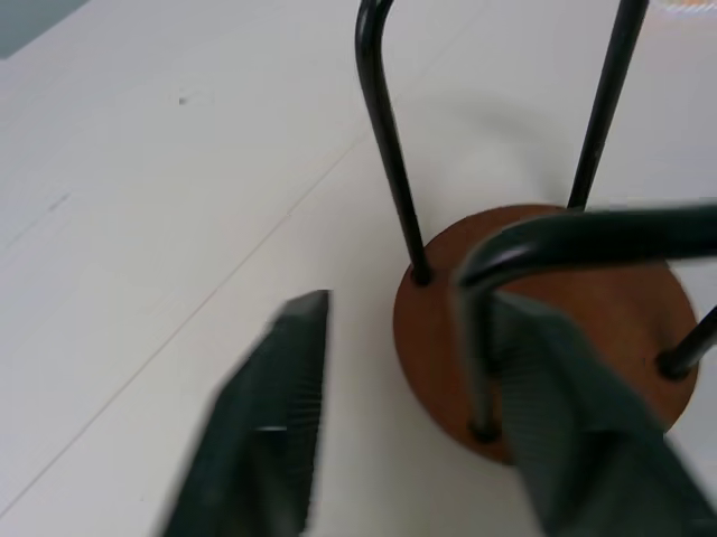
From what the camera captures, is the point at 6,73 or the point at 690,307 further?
the point at 6,73

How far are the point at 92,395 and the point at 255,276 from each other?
0.102 metres

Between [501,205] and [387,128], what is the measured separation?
0.108m

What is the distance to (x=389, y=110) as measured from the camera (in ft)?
0.375

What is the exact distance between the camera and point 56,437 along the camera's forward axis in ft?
0.705

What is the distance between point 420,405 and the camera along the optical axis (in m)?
0.150

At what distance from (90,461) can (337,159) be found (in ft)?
0.651

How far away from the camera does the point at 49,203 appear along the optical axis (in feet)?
1.028

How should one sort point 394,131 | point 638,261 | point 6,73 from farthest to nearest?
point 6,73, point 394,131, point 638,261

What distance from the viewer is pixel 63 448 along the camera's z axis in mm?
211

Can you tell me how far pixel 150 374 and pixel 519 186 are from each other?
0.202 metres

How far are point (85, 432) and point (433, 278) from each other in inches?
7.18

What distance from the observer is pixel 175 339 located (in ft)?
0.738

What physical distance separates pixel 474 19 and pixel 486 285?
285 mm

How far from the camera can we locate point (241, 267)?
0.236 metres

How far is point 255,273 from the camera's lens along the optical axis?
232mm

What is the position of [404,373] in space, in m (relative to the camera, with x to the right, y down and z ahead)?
(0.016, 0.036, 0.153)

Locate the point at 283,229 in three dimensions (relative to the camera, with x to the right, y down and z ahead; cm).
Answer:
(-4.1, -2.2, 24.1)

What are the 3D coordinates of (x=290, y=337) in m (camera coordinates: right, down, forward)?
(-0.012, 0.012, 0.078)

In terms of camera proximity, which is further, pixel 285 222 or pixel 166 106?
pixel 166 106

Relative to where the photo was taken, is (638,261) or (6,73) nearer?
(638,261)

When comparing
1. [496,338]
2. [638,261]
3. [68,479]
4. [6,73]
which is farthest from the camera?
[6,73]

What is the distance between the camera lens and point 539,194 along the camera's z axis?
0.672 feet
